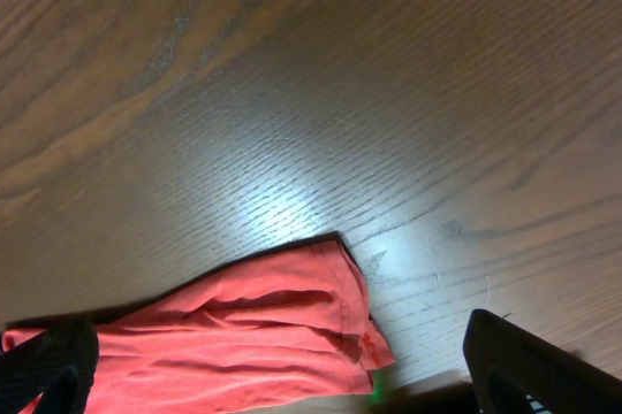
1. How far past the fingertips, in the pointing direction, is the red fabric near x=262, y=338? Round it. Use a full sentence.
The forward distance from the fingertips along the tool axis to the red fabric near x=262, y=338 is 18 cm.
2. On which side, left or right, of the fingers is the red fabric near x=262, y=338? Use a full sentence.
Horizontally, the red fabric near x=262, y=338 is offset from the gripper to the left.
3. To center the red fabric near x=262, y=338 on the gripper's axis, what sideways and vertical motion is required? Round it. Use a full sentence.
The in-plane displacement from the gripper axis to the red fabric near x=262, y=338 amounts to 1 cm left and 17 cm down.
